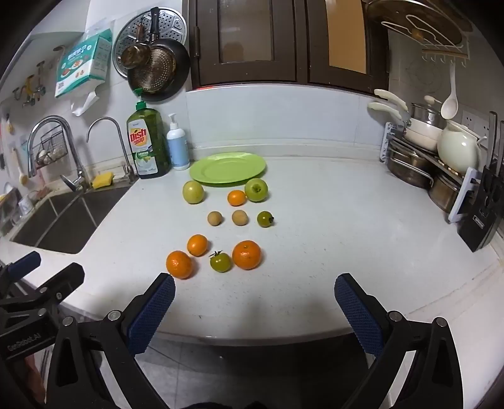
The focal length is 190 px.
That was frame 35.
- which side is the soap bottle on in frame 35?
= left
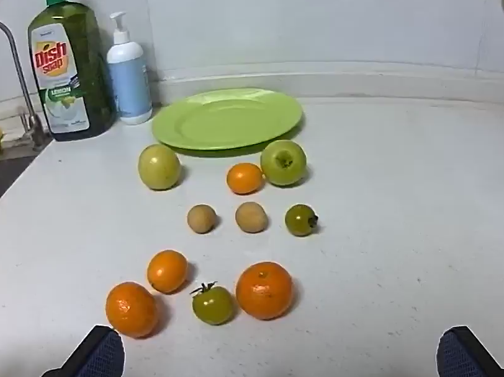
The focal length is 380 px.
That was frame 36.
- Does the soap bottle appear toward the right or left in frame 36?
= left
